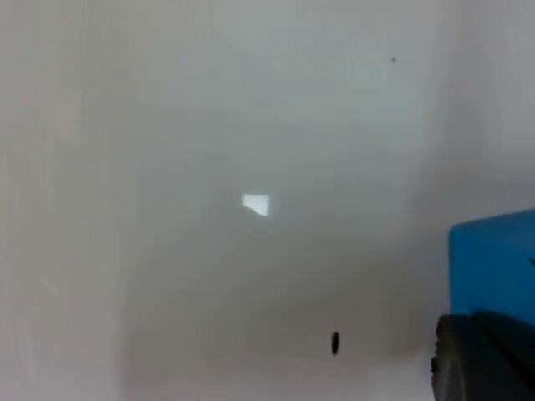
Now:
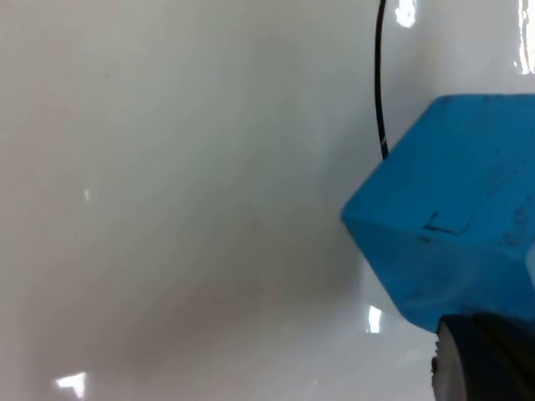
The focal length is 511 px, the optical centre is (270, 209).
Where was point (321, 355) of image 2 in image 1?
out of view
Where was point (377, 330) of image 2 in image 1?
out of view
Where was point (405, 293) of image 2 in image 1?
out of view
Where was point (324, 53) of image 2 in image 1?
out of view
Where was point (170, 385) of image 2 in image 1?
out of view
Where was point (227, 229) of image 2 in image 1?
out of view
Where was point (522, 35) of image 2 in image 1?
out of view
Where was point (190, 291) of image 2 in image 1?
out of view
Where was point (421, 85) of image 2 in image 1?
out of view
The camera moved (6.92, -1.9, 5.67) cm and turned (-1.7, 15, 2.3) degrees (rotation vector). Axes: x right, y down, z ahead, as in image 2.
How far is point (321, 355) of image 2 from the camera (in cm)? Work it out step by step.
In image 1: out of view, so can't triangulate
Estimated depth: about 14.9 cm
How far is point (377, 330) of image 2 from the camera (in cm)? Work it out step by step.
In image 1: out of view, so can't triangulate
Estimated depth: about 16.2 cm
